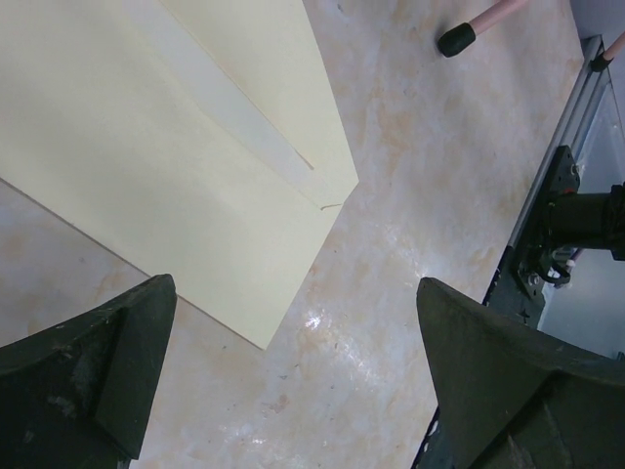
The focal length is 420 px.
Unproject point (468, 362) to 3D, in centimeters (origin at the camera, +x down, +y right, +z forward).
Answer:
(3.2, 3.9, 10.7)

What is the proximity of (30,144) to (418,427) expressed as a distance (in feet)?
1.147

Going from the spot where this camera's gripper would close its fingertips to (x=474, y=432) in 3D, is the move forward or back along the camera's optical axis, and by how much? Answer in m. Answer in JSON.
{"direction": "back", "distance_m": 0.046}

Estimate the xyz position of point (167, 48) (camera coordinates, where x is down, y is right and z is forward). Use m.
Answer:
(-0.091, -0.071, 0.202)

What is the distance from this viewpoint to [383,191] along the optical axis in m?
0.318

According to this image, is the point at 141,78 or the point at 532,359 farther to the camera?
the point at 141,78

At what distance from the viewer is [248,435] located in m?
0.245

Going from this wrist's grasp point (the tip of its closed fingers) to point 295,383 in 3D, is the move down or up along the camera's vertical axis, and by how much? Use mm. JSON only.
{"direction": "down", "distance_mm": 75}

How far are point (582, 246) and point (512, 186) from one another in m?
0.108

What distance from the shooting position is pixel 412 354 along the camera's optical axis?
35.2cm

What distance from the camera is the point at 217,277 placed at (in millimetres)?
227

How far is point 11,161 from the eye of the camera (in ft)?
0.530

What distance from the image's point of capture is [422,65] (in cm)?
34.4

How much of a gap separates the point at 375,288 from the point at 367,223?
0.163 ft

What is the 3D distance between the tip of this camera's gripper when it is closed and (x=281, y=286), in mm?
109

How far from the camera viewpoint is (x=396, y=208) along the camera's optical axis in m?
0.330

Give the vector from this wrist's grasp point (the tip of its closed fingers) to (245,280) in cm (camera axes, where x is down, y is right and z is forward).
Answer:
(0.7, -3.1, 9.0)

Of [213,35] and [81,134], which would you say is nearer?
[81,134]

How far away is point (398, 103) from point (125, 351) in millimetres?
280

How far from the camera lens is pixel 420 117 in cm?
34.5

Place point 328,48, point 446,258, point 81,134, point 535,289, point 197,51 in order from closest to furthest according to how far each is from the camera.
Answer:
point 81,134 → point 197,51 → point 328,48 → point 446,258 → point 535,289

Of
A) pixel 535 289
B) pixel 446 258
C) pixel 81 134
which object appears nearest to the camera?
pixel 81 134

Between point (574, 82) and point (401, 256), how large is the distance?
1.400ft

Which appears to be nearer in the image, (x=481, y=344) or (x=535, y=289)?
(x=481, y=344)

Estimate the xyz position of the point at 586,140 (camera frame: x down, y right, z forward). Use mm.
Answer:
(-130, 377, 594)

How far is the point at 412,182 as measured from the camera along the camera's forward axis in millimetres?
341

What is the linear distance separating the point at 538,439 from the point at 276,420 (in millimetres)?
208
